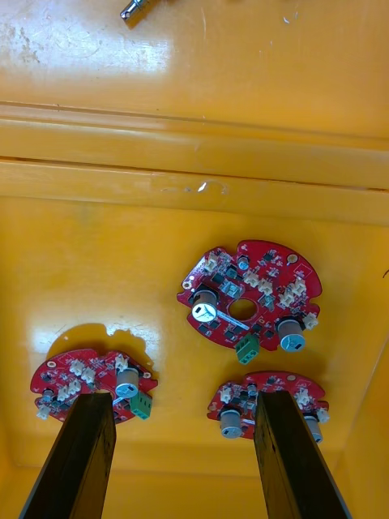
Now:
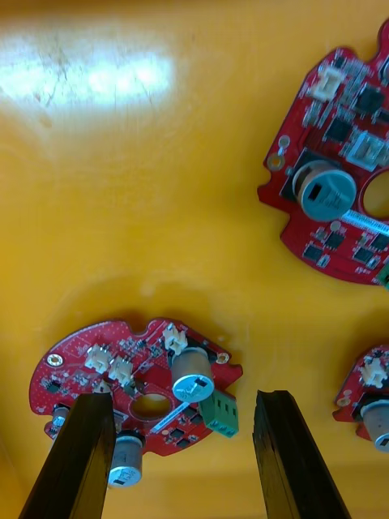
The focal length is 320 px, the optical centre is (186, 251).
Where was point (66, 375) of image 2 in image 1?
[55, 373]
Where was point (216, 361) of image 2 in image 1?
[143, 376]
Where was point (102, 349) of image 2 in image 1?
[80, 362]
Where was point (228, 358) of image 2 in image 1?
[150, 375]
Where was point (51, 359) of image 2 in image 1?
[49, 363]
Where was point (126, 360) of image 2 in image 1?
[92, 369]
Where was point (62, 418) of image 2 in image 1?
[49, 397]
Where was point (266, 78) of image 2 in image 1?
[188, 244]
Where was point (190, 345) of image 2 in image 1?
[129, 367]
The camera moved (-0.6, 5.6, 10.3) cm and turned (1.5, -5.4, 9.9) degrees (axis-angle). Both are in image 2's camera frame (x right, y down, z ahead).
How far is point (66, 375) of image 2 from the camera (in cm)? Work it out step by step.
Match in image 1: (55, 373)
Lens distortion: small
With the camera's turn undone = (55, 373) rotated by (-1.5, 5.4, -9.9) degrees = (110, 397)
Disparity in x = 110 − 66 = 44 px
Pixels from centre = 110 − 186 = -76 px
Depth = (focal length × move right − pixels from centre × move ahead) ÷ disparity = (320 × (-0.6) − (-76) × 10.3) ÷ 44 = (-192 − (-782.8)) ÷ 44 = 590.8 ÷ 44 = 13.4 cm
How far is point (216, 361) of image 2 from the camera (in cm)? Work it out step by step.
Match in image 1: (143, 376)
Lens distortion: small
With the camera's turn undone = (143, 376) rotated by (-1.5, 5.4, -9.9) degrees = (196, 388)
Disparity in y = 388 − 361 = 27 px
Pixels from centre = 388 − 251 = 137 px
Depth = (focal length × move down − pixels from centre × move ahead) ÷ disparity = (320 × 5.6 − 137 × 10.3) ÷ 27 = (1792 − 1411.1) ÷ 27 = 380.9 ÷ 27 = 14.1 cm
